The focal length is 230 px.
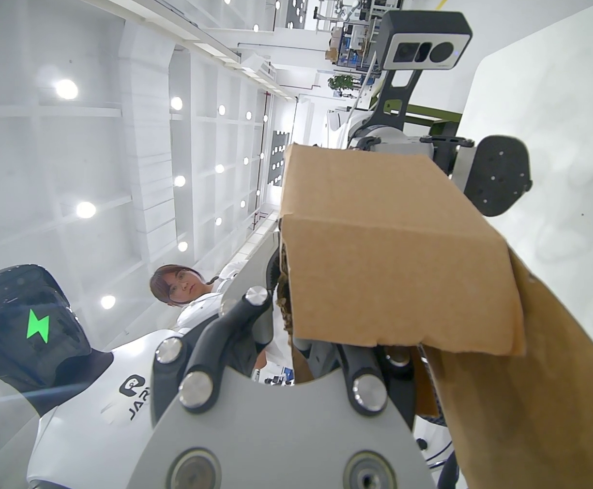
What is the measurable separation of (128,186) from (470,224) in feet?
16.61

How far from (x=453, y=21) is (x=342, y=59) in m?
5.17

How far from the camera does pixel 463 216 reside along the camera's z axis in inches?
3.05

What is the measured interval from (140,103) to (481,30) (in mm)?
4545

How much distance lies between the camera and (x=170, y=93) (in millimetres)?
4203

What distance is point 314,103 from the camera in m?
6.11

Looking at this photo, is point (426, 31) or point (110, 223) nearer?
point (426, 31)

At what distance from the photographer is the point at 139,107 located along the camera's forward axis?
3.54 meters

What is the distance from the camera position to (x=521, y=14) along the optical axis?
3.084 ft

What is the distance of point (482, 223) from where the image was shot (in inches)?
2.96

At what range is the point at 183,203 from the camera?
4.93m

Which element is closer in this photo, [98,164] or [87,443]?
[87,443]

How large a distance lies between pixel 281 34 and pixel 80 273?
5.52 meters

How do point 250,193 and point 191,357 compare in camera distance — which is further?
point 250,193

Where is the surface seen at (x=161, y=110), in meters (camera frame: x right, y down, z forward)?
(-2.459, -2.438, 3.931)

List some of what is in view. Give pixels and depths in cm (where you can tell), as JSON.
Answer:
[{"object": "leafy plant", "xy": [341, 82]}, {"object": "white gridded ceiling", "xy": [145, 145], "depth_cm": 381.3}]

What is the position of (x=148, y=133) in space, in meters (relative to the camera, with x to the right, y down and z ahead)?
(-2.603, -1.947, 3.811)

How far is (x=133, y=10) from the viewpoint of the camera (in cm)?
270.6
